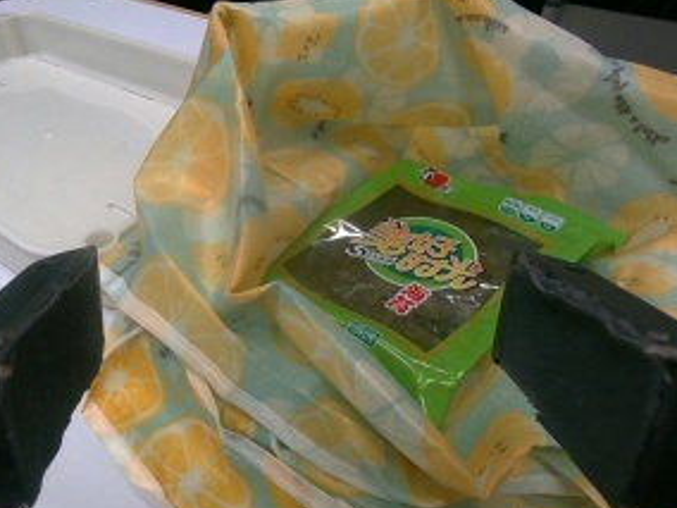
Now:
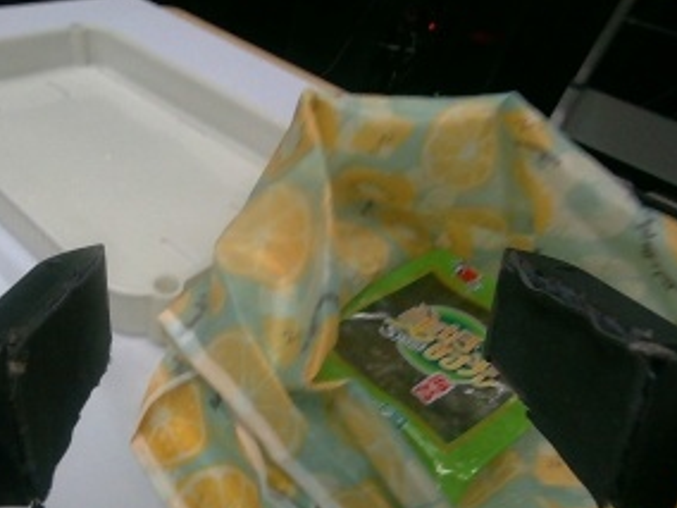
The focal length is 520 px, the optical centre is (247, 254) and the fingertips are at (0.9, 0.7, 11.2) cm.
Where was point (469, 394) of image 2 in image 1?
[448, 299]
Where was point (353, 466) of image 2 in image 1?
[305, 382]
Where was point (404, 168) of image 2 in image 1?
[340, 70]
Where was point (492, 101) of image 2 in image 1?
out of view
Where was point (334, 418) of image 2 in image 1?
[278, 335]
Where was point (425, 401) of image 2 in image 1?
[400, 314]
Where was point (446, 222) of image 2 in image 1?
[412, 135]
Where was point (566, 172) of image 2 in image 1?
[516, 37]
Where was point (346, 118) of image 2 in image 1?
[264, 24]
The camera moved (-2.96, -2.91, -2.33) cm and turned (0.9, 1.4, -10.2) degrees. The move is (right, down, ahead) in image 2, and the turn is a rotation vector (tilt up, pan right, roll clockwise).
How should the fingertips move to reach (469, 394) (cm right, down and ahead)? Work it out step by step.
Same point in image 1: (448, 299)
Lens distortion: small
Without the rotation = (448, 299) rotated by (-0.9, -1.4, 10.2) degrees = (422, 340)
Disparity in y = 340 - 394 = -54 px
Pixels from centre = 340 - 254 = 86 px
Depth = (focal length * move down - pixels from centre * move ahead) / disparity = (520 * (-2.91) - 86 * (-2.33)) / (-54) = (-1513.2 - (-200.38)) / (-54) = -1312.82 / (-54) = 24.3 cm
Right of the camera = (x - centre x) * depth / focal length = (469 - 247) * 24.3 / 520 = 10.4 cm
Down from the camera = (y - centre y) * depth / focal length = (394 - 254) * 24.3 / 520 = 6.5 cm
Offset = (right, down, depth) - fingertips = (10.4, 6.5, 24.3) - (0.9, 0.7, 11.2) = (9.5, 5.8, 13.1) cm
If I closed now, would that point be between the fingertips? no
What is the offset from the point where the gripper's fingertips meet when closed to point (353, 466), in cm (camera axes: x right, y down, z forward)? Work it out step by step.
Same point in image 1: (305, 382)
Lens distortion: small
Without the rotation = (305, 382) rotated by (-0.9, -1.4, 10.2) degrees = (268, 398)
Disparity in x = 268 - 353 = -85 px
Pixels from centre = 268 - 247 = 21 px
Depth = (focal length * move right - pixels from centre * move ahead) / disparity = (520 * (-2.96) - 21 * (-2.33)) / (-85) = (-1539.2 - (-48.93)) / (-85) = -1490.27 / (-85) = 17.5 cm
Right of the camera = (x - centre x) * depth / focal length = (353 - 247) * 17.5 / 520 = 3.6 cm
Down from the camera = (y - centre y) * depth / focal length = (466 - 254) * 17.5 / 520 = 7.1 cm
Offset = (right, down, depth) - fingertips = (3.6, 7.1, 17.5) - (0.9, 0.7, 11.2) = (2.7, 6.4, 6.3) cm
If I closed now, would that point be between the fingertips? no
